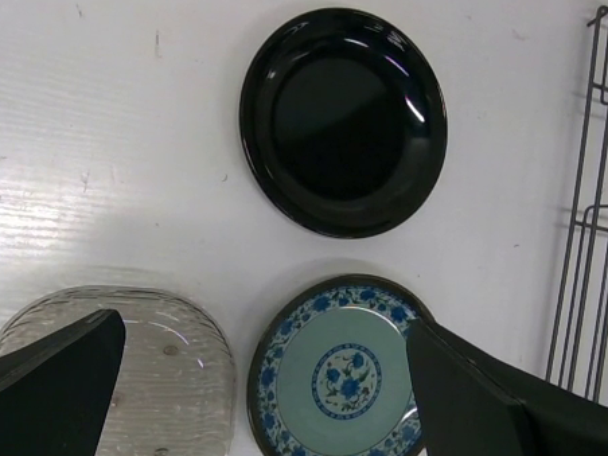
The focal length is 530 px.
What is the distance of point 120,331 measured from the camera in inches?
6.00

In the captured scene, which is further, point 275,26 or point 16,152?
point 275,26

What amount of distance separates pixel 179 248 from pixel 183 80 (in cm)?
10.4

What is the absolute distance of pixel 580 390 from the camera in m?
0.45

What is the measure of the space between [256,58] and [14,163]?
6.12 inches

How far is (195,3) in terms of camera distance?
1.102ft

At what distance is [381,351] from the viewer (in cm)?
37.4

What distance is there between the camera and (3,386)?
8.7 centimetres

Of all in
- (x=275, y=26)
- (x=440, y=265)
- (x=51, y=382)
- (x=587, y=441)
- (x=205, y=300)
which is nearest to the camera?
(x=587, y=441)

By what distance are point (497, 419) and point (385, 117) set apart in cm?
31.2

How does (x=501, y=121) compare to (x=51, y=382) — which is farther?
(x=501, y=121)

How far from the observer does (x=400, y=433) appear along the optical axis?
14.78 inches

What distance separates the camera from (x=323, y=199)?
35.5 cm

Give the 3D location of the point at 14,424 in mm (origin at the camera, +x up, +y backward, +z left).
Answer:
(-34, -88, 51)

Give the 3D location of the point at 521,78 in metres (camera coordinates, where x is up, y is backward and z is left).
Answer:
(0.117, -0.430, -0.171)

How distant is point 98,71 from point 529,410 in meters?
0.31

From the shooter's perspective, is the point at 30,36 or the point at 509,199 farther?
the point at 509,199

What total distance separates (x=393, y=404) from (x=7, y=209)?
11.17 inches

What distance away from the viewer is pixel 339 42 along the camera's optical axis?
0.36m

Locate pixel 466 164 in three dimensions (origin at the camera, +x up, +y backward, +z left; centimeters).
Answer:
(4.7, -40.9, -12.2)

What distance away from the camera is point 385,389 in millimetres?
375

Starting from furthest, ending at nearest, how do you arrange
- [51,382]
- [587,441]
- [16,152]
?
[16,152], [51,382], [587,441]

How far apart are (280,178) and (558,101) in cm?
25.5
